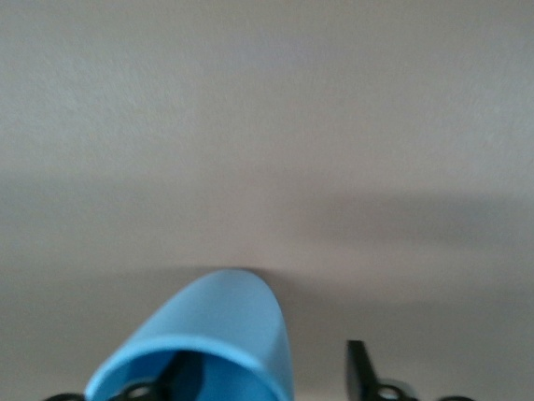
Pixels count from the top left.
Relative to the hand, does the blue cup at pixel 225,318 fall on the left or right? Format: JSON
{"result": "left"}
